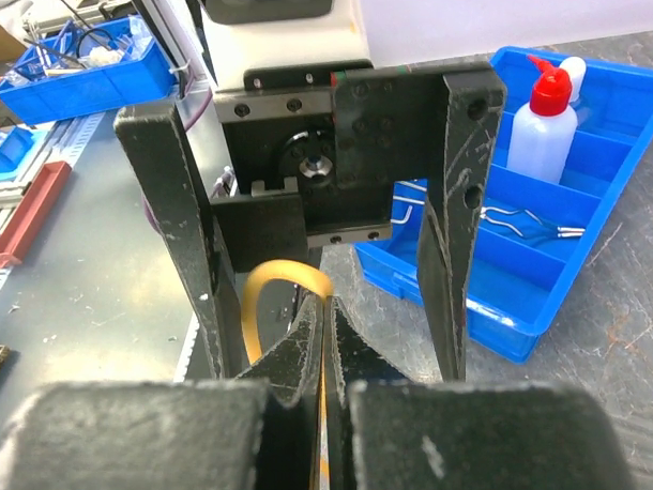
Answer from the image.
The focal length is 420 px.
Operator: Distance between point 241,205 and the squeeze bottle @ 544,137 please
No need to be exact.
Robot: 35 centimeters
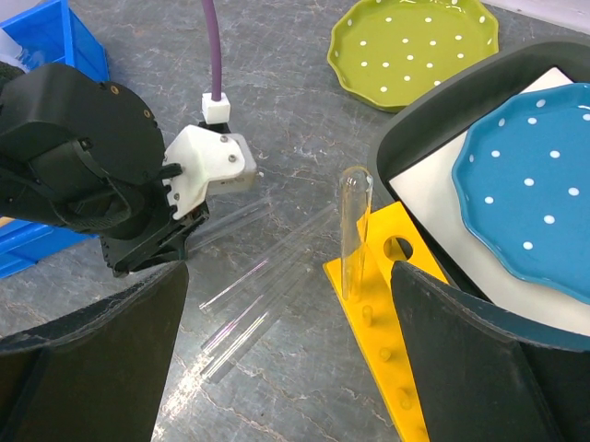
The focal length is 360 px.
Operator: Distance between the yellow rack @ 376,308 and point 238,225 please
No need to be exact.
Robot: 17 centimeters
